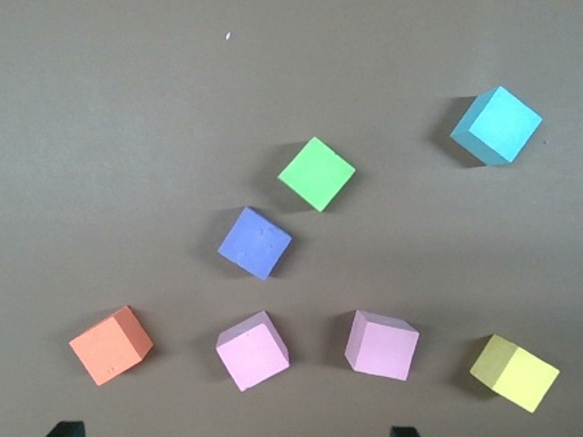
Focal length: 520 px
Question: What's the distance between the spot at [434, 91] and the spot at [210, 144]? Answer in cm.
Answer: 27.5

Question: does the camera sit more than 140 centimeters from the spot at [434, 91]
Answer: no

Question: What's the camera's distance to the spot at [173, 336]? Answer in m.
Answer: 0.627

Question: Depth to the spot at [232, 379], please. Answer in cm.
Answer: 63.4

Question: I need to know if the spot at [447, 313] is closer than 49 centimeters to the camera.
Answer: no

